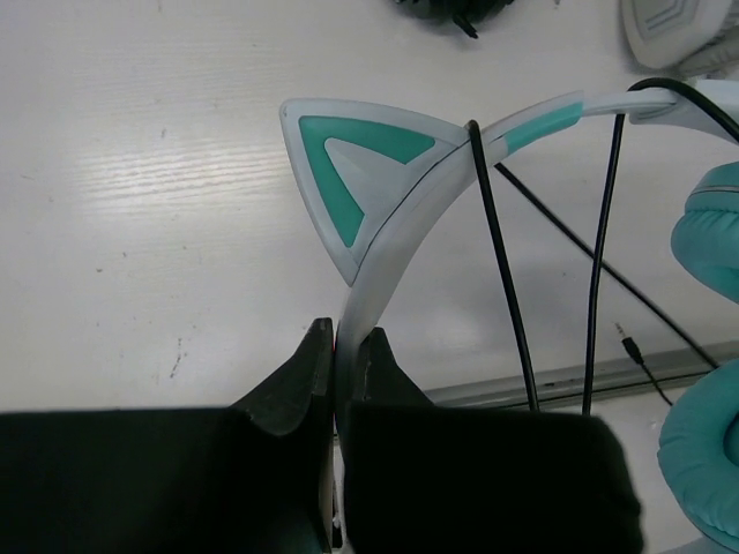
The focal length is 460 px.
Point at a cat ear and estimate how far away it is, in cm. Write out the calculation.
Position in the image: (360, 155)
Edge pixels: (281, 108), (401, 203)
Size in pixels = √((401 − 281)² + (203 − 108)²) = 153 px
Actual size ≈ 4.1 cm
Depth = focal length × actual size / size in pixels = 460 × 4.1 / 153 = 12.3 cm
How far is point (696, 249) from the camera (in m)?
0.146
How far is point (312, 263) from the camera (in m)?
0.422
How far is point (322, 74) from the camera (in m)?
0.389
